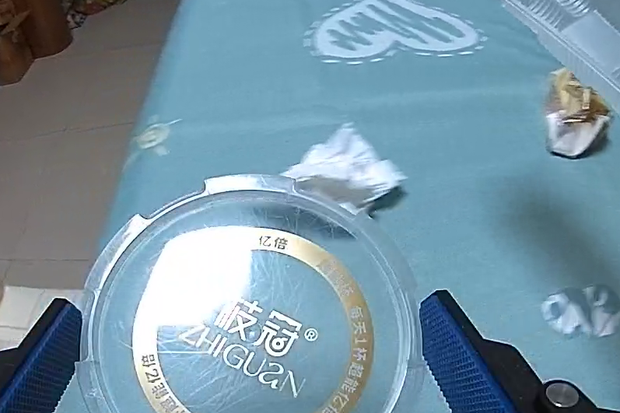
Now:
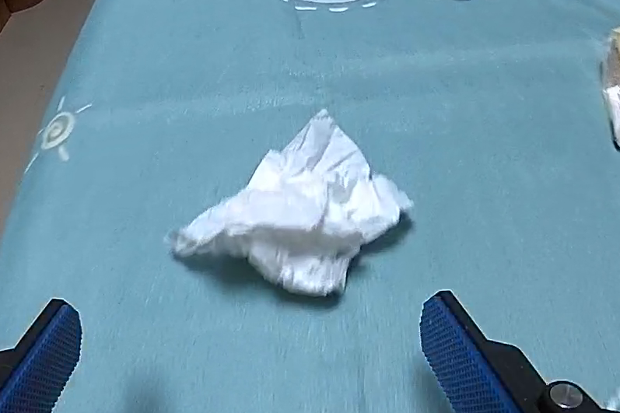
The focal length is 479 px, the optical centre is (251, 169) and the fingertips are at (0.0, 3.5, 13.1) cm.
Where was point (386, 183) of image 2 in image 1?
[391, 164]
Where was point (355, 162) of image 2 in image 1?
[369, 155]
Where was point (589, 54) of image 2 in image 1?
[537, 92]
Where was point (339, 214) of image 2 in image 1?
[360, 178]
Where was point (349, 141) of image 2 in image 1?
[365, 143]
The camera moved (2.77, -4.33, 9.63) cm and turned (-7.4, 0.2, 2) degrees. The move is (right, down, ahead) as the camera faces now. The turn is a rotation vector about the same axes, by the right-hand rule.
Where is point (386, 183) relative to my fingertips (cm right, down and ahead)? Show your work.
Same point in image 1: (391, 164)
Lens distortion: small
Without the rotation = (391, 164) rotated by (7.4, -0.2, -2) degrees = (389, 97)
Shift in y = 97 - 183 = -86 px
Pixels from centre = 97 - 169 = -72 px
Depth = (focal length * move down - pixels from centre * move ahead) / shift = (479 * (-4.33) - (-72) * 9.63) / (-86) = (-2074.07 - (-693.36)) / (-86) = -1380.71 / (-86) = 16.1 cm
Right of the camera = (x - centre x) * depth / focal length = (386 - 251) * 16.1 / 479 = 4.5 cm
Down from the camera = (y - centre y) * depth / focal length = (183 - 169) * 16.1 / 479 = 0.5 cm
Offset = (right, down, depth) - fingertips = (4.5, 0.5, 16.1) - (0.0, 3.5, 13.1) = (4.5, -3.0, 3.0) cm
Would the fingertips close on that exact spot? no
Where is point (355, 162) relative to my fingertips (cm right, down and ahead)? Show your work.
Same point in image 1: (369, 155)
Lens distortion: small
Without the rotation = (369, 155) rotated by (7.4, -0.2, -2) degrees = (367, 88)
Shift in y = 88 - 162 = -74 px
Pixels from centre = 88 - 169 = -81 px
Depth = (focal length * move down - pixels from centre * move ahead) / shift = (479 * (-4.33) - (-81) * 9.63) / (-74) = (-2074.07 - (-780.03)) / (-74) = -1294.04 / (-74) = 17.5 cm
Right of the camera = (x - centre x) * depth / focal length = (355 - 251) * 17.5 / 479 = 3.8 cm
Down from the camera = (y - centre y) * depth / focal length = (162 - 169) * 17.5 / 479 = -0.3 cm
Offset = (right, down, depth) - fingertips = (3.8, -0.3, 17.5) - (0.0, 3.5, 13.1) = (3.8, -3.8, 4.4) cm
Would the fingertips close on that exact spot? no
